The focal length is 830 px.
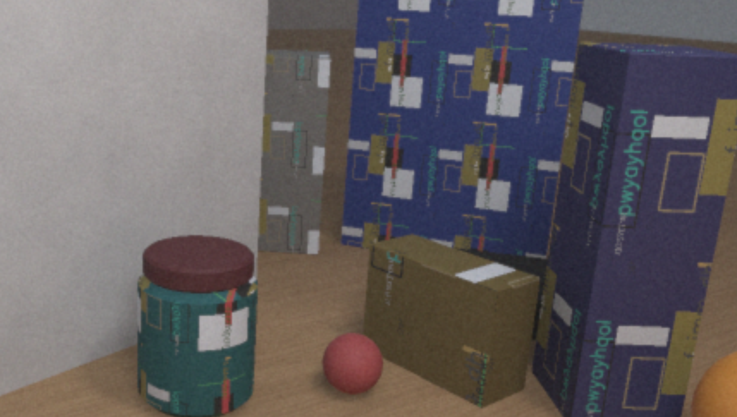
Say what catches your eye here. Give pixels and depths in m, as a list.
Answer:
- ball (353, 362): 0.535 m
- jar (196, 326): 0.479 m

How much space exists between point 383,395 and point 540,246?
310mm

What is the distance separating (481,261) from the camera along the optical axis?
1.923 ft

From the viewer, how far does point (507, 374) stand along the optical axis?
0.567 m

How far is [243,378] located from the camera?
50.9 centimetres

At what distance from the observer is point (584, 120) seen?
0.540 metres

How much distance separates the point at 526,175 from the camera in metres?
0.803

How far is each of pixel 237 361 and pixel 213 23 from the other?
247 millimetres

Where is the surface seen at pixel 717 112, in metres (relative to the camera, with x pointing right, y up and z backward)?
(0.190, 0.053, -0.499)

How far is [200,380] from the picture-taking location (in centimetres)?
48.9

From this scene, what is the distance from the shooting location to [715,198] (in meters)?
0.513

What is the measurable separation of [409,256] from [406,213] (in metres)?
0.257

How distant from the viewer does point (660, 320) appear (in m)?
0.531

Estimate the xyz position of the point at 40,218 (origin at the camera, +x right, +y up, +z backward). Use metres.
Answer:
(-0.206, -0.007, -0.500)
